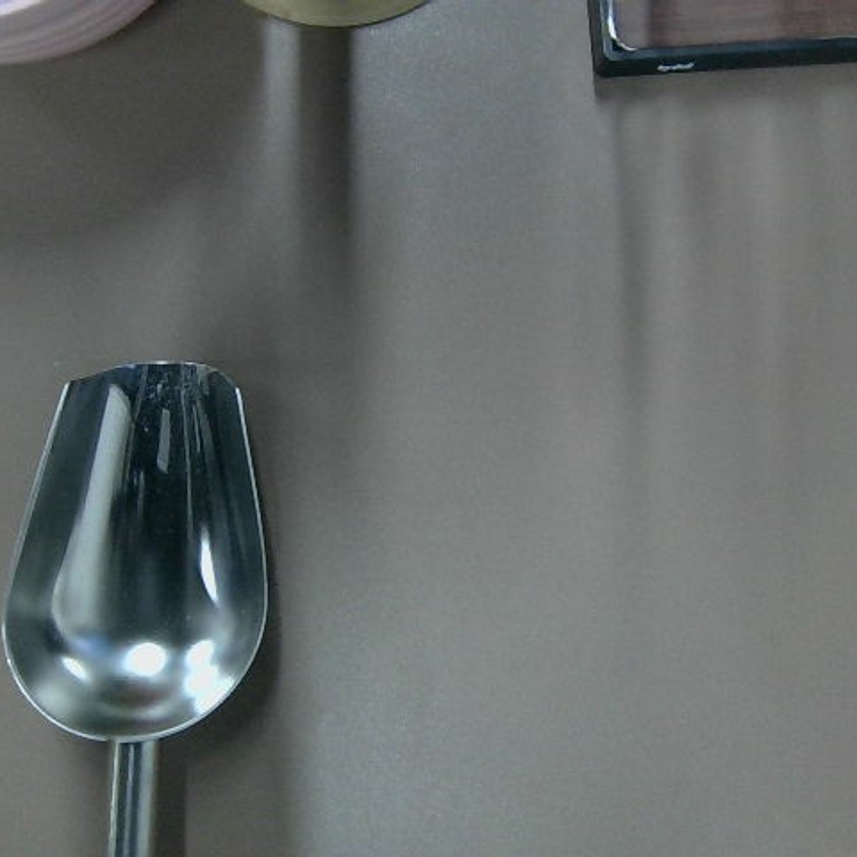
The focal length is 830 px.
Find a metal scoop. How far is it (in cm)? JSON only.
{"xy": [136, 556], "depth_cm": 32.0}
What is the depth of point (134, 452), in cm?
32.6
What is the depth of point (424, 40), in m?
0.360
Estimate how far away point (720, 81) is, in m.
0.367
